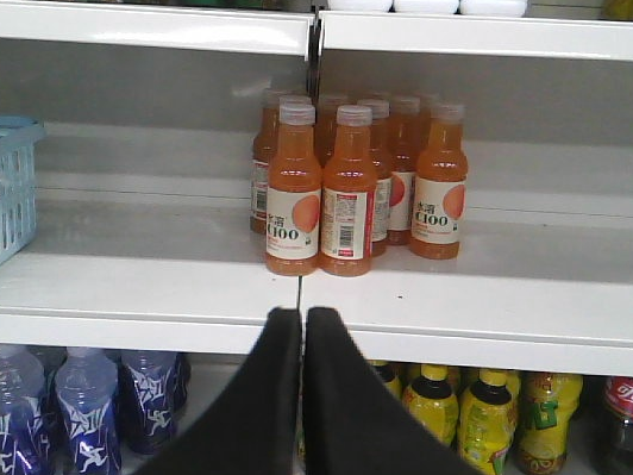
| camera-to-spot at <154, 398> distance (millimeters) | 796 |
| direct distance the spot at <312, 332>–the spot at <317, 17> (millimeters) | 436 |
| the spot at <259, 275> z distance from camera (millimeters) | 693 |
